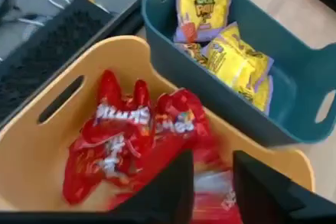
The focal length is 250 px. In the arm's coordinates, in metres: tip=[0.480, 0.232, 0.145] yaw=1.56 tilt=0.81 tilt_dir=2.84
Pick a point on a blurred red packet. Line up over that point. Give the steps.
Blurred red packet: at (210, 195)
Where the gripper would land: (165, 196)
Gap right in the picture ≈ 0.035 m
Gap up in the picture ≈ -0.002 m
Picture right, in the arm's axes = (cos(yaw), sin(yaw)) = (cos(1.56), sin(1.56)) = (0.011, 1.000)
Picture up, in the arm's axes = (-sin(yaw), cos(yaw)) = (-1.000, 0.011)
Move = gap right × picture right + gap up × picture up = 0.035 × (0.011, 1.000) + (-0.002) × (-1.000, 0.011) = (0.002, 0.035) m
Goal = tip + move = (0.480, 0.232) + (0.002, 0.035) = (0.482, 0.267) m
Length of the move = √(0.002² + 0.035²) = 0.035 m
Lined up already (within 0.02 m)? 0.035 ≥ 0.02, so no
